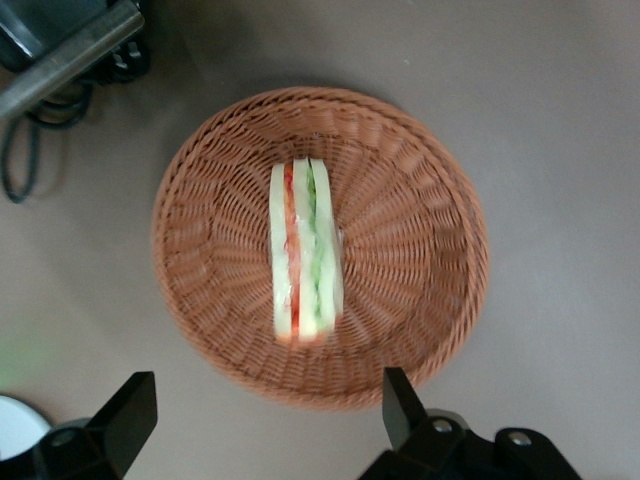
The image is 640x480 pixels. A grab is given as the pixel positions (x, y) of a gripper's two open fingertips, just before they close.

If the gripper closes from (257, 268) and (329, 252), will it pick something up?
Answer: No

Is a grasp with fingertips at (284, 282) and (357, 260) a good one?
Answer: No

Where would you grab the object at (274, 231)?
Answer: [[268, 297], [341, 278]]

